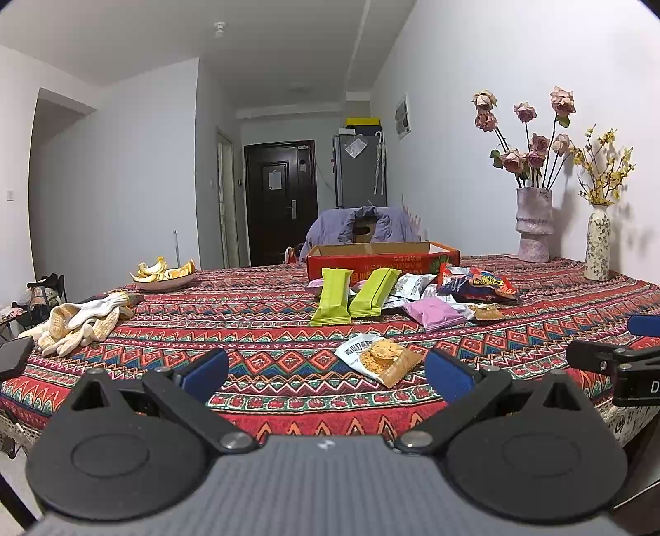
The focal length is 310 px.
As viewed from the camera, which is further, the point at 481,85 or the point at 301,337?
the point at 481,85

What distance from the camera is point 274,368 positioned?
315mm

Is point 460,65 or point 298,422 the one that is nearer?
point 298,422

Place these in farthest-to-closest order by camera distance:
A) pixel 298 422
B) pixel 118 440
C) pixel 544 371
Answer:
pixel 544 371
pixel 298 422
pixel 118 440

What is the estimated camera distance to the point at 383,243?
0.848m

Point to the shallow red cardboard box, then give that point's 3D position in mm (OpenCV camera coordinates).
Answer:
[382, 258], at (110, -33, 621)

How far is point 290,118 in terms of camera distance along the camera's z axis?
4666mm

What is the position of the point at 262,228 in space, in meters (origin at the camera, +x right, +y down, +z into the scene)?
(-1.097, -0.774, 5.066)

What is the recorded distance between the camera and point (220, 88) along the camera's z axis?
3363 millimetres

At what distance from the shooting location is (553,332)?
1.089ft

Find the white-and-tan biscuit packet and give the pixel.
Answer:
(378, 358)

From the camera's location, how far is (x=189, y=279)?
706mm

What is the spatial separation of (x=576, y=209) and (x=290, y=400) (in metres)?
0.998

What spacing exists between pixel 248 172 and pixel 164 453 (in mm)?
5301

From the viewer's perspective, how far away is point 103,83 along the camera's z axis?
7.614 ft

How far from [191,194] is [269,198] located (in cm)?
230.6

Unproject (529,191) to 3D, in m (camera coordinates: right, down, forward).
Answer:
(0.623, -0.255, 0.778)

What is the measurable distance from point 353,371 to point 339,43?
3322 mm

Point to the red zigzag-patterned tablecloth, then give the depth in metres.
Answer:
(256, 326), 0.439 metres

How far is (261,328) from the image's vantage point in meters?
0.432
